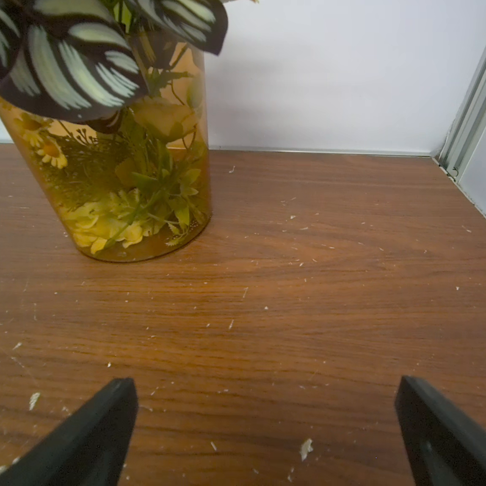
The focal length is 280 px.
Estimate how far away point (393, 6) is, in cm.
36.0
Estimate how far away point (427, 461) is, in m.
0.080
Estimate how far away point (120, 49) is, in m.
0.117
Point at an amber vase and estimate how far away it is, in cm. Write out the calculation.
Location: (120, 171)
Opposite edges: (42, 187), (206, 125)
Size in pixels = sqrt((206 - 42)^2 + (187 - 125)^2) = 175 px
True size ≈ 14.1 cm
Depth = focal length * true size / size in pixels = 280 * 14.1 / 175 = 22.6 cm
